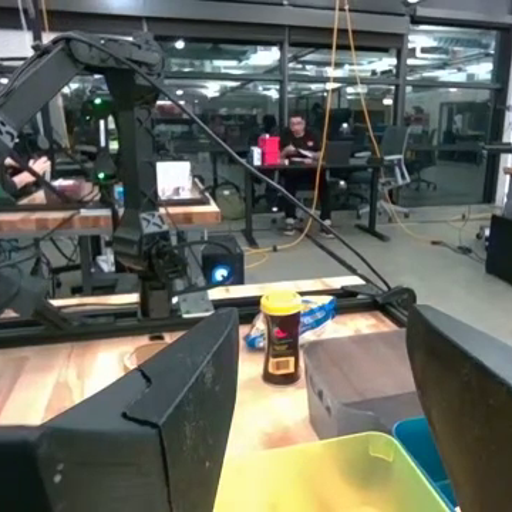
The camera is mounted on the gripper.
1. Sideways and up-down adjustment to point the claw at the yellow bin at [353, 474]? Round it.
Right: 2 inches and down: 10 inches.
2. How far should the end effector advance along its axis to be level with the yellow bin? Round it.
Approximately 8 inches.
